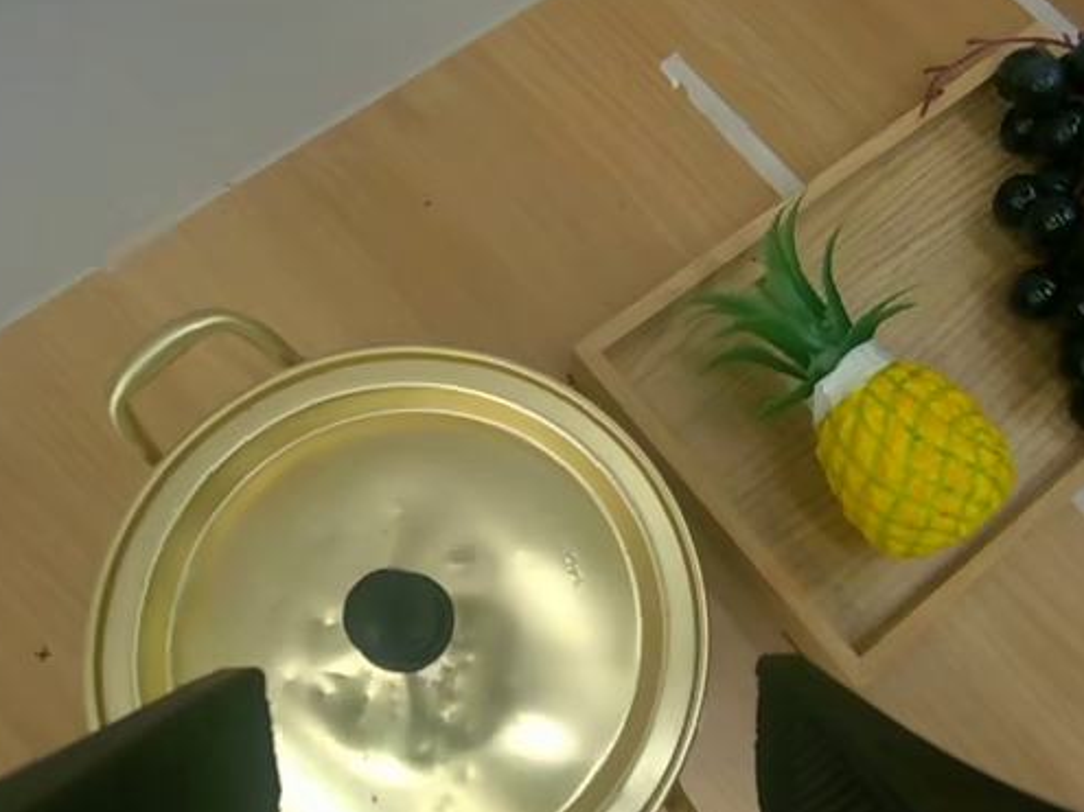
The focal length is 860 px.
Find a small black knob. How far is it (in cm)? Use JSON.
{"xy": [401, 616], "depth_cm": 21.2}
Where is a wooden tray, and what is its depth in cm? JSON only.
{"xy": [907, 200], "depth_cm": 36.2}
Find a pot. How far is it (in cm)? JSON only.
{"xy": [425, 535], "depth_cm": 24.4}
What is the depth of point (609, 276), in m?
0.351
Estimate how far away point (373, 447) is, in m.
0.252
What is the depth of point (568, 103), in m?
0.369
